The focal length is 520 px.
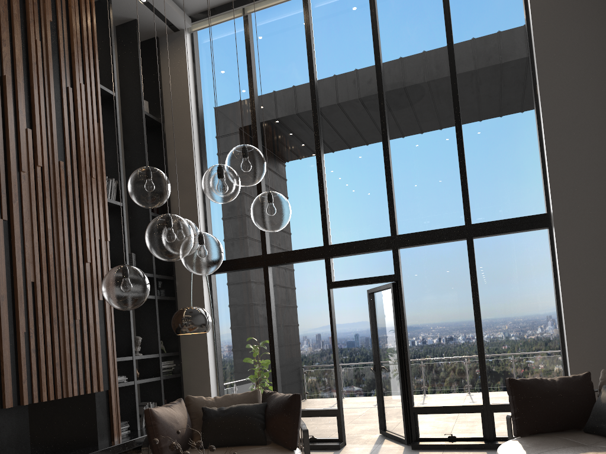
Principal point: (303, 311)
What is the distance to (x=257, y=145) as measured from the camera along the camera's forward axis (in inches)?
271

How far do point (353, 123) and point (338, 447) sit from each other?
4.03 metres

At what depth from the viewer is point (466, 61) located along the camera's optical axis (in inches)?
239

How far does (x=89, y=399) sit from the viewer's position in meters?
5.29

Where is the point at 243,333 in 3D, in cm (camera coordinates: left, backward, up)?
(81, -701, -30)

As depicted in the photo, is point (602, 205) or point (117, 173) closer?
point (602, 205)

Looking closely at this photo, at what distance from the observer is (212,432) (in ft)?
16.1

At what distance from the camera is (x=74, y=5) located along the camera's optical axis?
5486 millimetres

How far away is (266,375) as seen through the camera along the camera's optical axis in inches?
271

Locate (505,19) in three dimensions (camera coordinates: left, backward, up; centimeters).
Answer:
(-232, -592, 334)

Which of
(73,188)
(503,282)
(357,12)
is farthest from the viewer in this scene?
(357,12)

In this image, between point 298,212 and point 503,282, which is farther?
point 298,212

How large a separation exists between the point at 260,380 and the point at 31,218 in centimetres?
340

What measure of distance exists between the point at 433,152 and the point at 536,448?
12.2ft

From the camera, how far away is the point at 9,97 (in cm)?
461

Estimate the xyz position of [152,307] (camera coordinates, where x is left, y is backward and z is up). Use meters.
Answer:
(1.93, -6.64, 0.05)

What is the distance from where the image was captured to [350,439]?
6.81 m

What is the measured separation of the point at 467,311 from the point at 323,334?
1786 millimetres

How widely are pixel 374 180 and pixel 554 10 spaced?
8.34 feet

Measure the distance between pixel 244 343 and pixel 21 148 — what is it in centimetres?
348

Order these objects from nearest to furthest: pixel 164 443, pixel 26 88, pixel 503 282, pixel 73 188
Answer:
pixel 164 443, pixel 26 88, pixel 73 188, pixel 503 282

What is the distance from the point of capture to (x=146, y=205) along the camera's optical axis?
295cm

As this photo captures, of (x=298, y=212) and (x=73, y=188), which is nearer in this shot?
(x=73, y=188)
